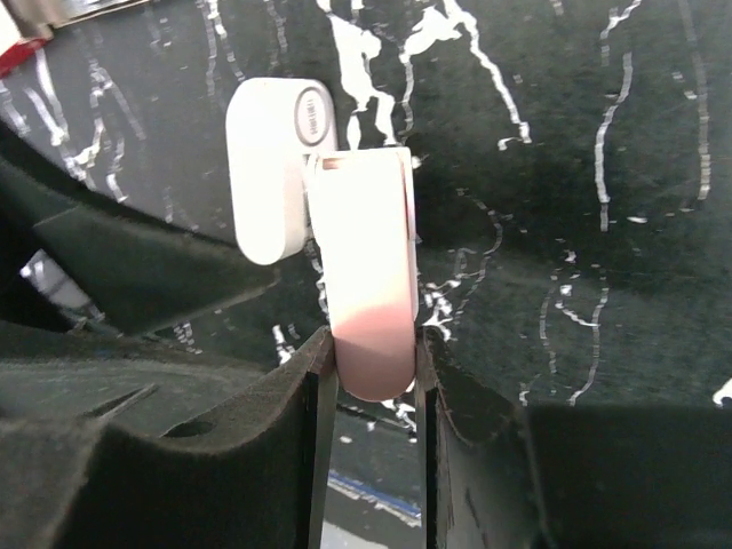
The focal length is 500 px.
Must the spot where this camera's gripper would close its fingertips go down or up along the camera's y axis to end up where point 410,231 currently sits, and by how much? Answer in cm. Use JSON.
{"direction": "up", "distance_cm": 3.0}

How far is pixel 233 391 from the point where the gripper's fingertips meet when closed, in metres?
0.04

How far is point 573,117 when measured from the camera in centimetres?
14.9

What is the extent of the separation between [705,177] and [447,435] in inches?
4.83

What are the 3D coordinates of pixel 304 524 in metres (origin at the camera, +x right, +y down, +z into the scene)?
(-0.011, 0.045, 0.090)

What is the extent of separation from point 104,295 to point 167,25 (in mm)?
116

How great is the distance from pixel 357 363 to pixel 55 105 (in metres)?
0.25

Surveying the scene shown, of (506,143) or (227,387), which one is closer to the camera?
(227,387)

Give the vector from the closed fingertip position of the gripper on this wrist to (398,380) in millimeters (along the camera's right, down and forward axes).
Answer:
(6, 11, -9)

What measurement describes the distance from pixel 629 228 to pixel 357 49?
4.39 inches

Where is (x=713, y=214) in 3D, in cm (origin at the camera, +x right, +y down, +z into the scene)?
(10.4, -1.8, 14.1)

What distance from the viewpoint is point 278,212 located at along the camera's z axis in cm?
18.0

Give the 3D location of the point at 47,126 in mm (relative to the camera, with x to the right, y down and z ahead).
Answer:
(-183, -85, 298)

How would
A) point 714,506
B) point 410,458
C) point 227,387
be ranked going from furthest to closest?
point 410,458, point 227,387, point 714,506

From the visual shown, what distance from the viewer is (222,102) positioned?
0.725 ft

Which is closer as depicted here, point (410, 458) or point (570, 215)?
point (570, 215)

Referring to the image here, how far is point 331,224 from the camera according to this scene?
123mm

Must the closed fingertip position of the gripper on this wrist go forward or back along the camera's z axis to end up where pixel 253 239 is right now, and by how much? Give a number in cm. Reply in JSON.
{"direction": "forward", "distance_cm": 4.1}

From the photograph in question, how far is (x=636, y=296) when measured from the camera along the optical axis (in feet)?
0.54

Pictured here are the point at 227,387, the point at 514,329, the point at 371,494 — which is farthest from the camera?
the point at 371,494

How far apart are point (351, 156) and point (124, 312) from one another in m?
0.14

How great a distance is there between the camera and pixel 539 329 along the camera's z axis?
0.628 feet

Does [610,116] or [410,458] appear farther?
[410,458]

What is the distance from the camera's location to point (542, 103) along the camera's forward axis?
5.99 inches

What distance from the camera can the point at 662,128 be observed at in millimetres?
138

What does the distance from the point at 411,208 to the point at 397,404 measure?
0.503 ft

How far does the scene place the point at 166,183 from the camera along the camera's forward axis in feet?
0.88
